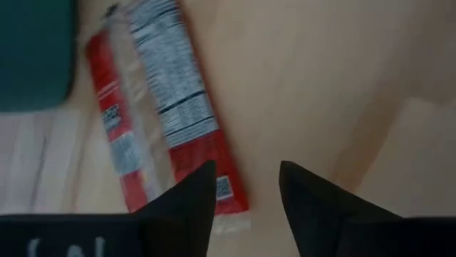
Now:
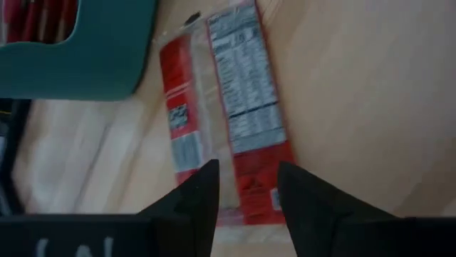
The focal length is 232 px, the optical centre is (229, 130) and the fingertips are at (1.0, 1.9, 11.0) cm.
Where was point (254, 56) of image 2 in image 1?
[176, 45]
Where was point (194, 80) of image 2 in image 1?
[121, 77]
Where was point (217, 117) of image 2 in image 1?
[149, 114]
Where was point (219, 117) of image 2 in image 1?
[150, 113]
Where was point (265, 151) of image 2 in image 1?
[199, 142]
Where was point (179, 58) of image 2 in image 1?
[104, 56]
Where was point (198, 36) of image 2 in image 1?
[118, 30]
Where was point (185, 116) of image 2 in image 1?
[118, 116]
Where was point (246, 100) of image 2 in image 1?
[173, 92]
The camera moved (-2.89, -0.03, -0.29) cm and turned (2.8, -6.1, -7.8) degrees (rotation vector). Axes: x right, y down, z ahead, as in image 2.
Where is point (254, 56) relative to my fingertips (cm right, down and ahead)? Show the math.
Match in image 1: (176, 45)
Lens distortion: small
Corrected for the turn = (176, 45) rotated by (-2.8, 6.1, 7.8) degrees = (213, 54)
Shift in x = 213 - 254 = -41 px
Pixels from centre = 213 - 229 = -16 px
Depth = (focal length × move right - pixels from centre × move ahead) / shift = (232 × (-2.89) - (-16) × (-0.29)) / (-41) = (-670.48 - 4.64) / (-41) = -675.12 / (-41) = 16.5 cm
Right of the camera = (x - centre x) × depth / focal length = (254 - 229) × 16.5 / 232 = 1.8 cm
Down from the camera = (y - centre y) × depth / focal length = (56 - 130) × 16.5 / 232 = -5.3 cm
From the fingertips = (right, down, depth) - fingertips = (1.8, -5.3, 16.5) - (1.0, 1.9, 11.0) = (0.8, -7.2, 5.5) cm
Would closing now pinch that exact spot? no
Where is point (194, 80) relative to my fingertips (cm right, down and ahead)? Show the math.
Match in image 1: (121, 77)
Lens distortion: small
Corrected for the turn = (121, 77) rotated by (-2.8, 6.1, 7.8) degrees = (158, 79)
Shift in x = 158 - 194 = -36 px
Pixels from centre = 158 - 229 = -71 px
Depth = (focal length × move right - pixels from centre × move ahead) / shift = (232 × (-2.89) - (-71) × (-0.29)) / (-36) = (-670.48 - 20.59) / (-36) = -691.07 / (-36) = 19.2 cm
Right of the camera = (x - centre x) × depth / focal length = (194 - 229) × 19.2 / 232 = -2.9 cm
Down from the camera = (y - centre y) × depth / focal length = (80 - 130) × 19.2 / 232 = -4.1 cm
From the fingertips = (right, down, depth) - fingertips = (-2.9, -4.1, 19.2) - (1.0, 1.9, 11.0) = (-3.9, -6.0, 8.2) cm
Would closing now pinch that exact spot? no
